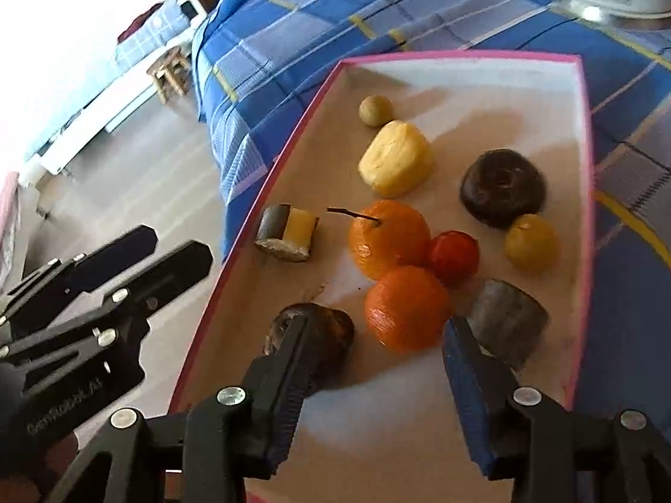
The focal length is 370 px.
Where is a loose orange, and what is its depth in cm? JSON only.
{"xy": [407, 307], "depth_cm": 15.1}
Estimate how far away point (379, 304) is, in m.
0.156
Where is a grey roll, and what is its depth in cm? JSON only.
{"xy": [510, 318], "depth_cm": 13.6}
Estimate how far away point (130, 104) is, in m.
1.870
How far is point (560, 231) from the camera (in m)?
0.180
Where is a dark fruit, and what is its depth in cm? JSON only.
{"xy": [326, 331], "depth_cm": 16.7}
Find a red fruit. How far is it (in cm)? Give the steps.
Pixel: (453, 256)
Edges: (454, 230), (454, 287)
Span in pixels = 287 − 230 = 57 px
Physical span ≈ 2.7 cm
Distance = focal length × physical span / span in pixels = 370 × 2.7 / 57 = 17.5 cm
